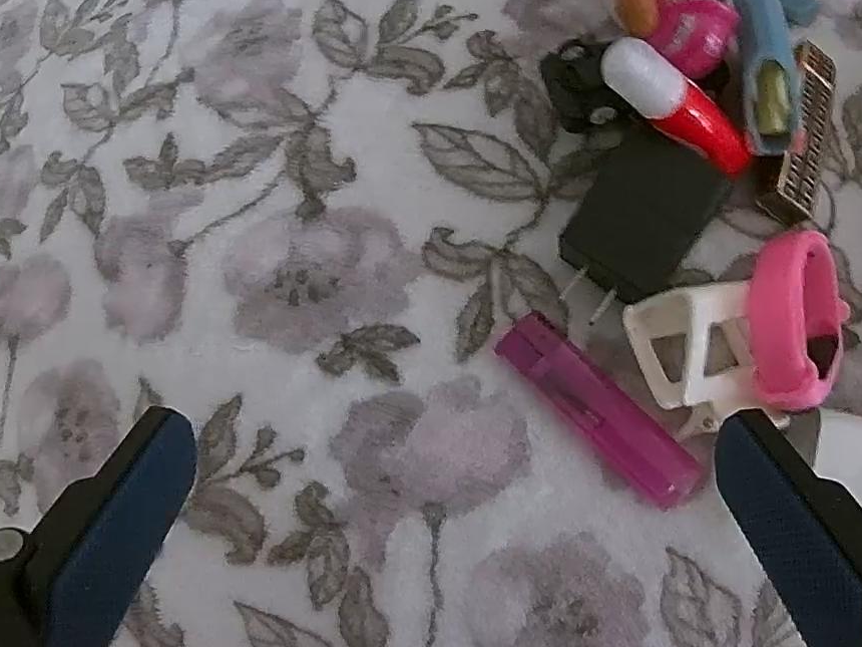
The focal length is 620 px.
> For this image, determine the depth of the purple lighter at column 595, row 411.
Roughly 18.8 centimeters.
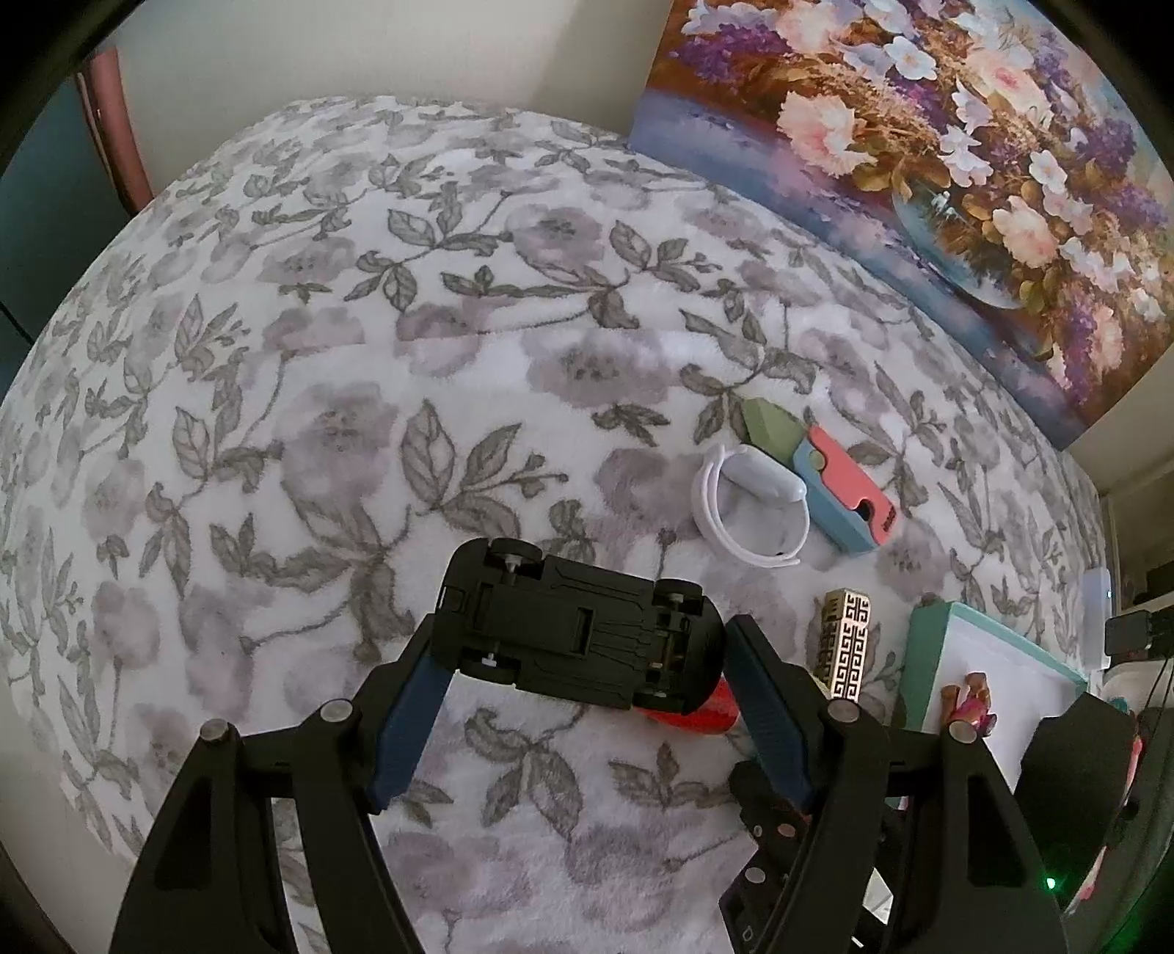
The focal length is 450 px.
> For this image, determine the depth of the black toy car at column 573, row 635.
Roughly 10.1 centimeters.
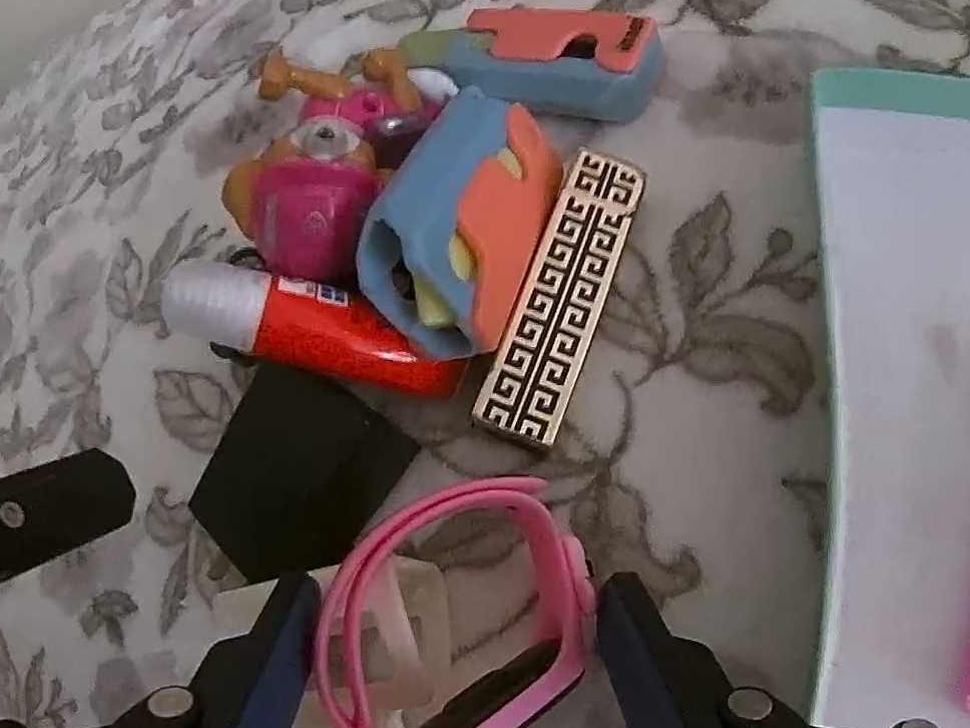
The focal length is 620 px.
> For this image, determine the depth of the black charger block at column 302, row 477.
Roughly 14.1 centimeters.
